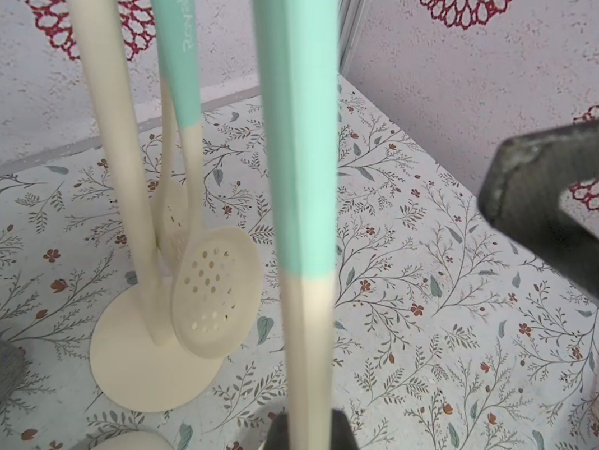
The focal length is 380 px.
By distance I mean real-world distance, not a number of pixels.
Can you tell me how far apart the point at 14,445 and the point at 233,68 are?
1.825ft

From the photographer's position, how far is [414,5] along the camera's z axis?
2.165 feet

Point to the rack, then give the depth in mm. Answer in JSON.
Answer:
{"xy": [97, 90], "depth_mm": 171}

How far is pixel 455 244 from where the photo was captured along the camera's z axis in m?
0.573

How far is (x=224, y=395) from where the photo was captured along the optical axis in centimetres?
39.8

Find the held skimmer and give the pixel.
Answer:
(301, 147)

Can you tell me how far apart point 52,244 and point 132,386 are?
19.2cm

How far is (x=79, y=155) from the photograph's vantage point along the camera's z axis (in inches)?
21.07

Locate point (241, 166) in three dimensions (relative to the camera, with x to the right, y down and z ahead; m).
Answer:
(-0.089, -0.084, 0.580)

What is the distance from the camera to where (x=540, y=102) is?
1.863 ft

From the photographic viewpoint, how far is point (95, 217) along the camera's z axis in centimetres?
48.7

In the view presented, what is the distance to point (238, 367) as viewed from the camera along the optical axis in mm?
415

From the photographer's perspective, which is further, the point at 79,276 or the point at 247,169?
the point at 247,169

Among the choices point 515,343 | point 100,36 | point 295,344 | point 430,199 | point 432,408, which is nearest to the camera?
point 295,344

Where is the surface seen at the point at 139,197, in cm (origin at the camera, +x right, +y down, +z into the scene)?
(-9.3, -1.5, 22.6)

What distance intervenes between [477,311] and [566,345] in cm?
13.6

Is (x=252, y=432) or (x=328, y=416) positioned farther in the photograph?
(x=252, y=432)

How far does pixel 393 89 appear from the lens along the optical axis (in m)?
0.774

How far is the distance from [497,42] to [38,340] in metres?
0.719
